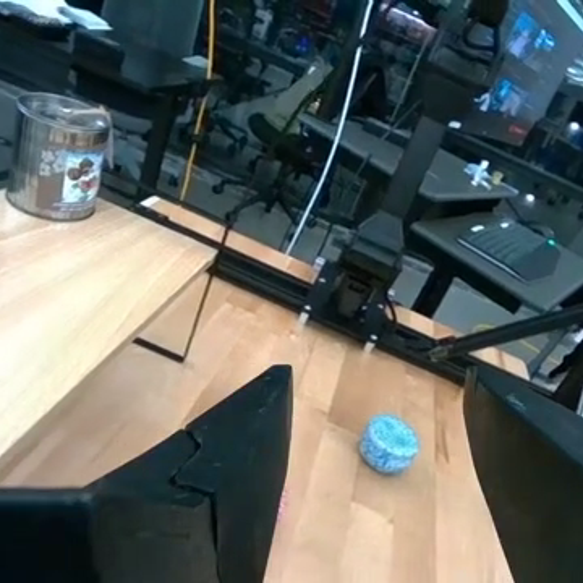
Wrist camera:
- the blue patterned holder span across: 6.0 cm.
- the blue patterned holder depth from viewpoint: 56.3 cm.
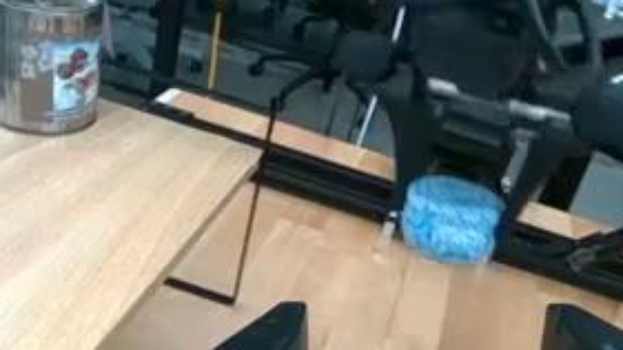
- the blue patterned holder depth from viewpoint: 42.8 cm.
